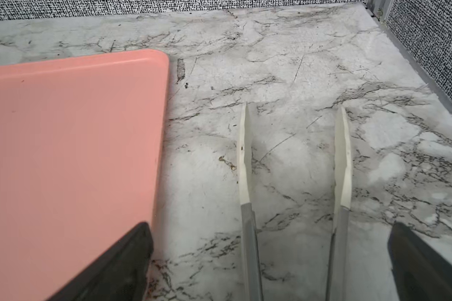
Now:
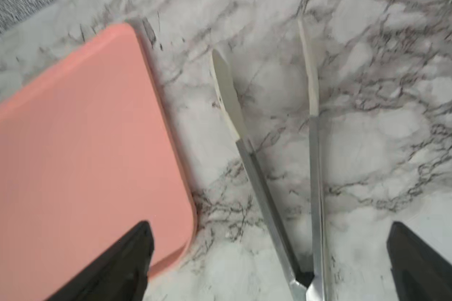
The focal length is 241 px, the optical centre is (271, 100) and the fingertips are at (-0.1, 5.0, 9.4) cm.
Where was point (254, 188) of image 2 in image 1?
[248, 280]
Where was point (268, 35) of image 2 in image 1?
[300, 115]
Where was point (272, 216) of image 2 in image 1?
out of view
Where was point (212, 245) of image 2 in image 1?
out of view
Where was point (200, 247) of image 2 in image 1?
out of view
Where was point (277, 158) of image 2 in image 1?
[282, 250]
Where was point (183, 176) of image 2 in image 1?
[153, 229]
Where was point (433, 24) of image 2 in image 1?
out of view
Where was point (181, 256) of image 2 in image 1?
out of view
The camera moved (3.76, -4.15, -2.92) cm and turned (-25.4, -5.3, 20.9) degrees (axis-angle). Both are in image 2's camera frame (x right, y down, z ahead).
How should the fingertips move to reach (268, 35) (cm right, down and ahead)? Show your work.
Same point in image 1: (300, 115)
Lens distortion: small, but non-square pixels can throw off triangulation
Depth by eye ≈ 25.2 cm
Right of the camera ≈ -0.3 cm
Down from the camera ≈ -6.3 cm
Offset = (right, down, depth) − fingertips = (-0.3, -6.3, 25.2) − (-0.1, 5.0, 9.4) = (-0.2, -11.3, 15.8) cm
Between the fingers? no
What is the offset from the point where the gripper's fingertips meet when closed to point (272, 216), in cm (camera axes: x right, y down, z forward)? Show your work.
Same point in image 1: out of view, so can't triangulate
Depth by eye ≈ 19.6 cm
Right of the camera ≈ 0.1 cm
Down from the camera ≈ 8.8 cm
Offset = (right, down, depth) − fingertips = (0.1, 8.8, 19.6) − (-0.1, 5.0, 9.4) = (0.2, 3.8, 10.2) cm
Between the fingers? no
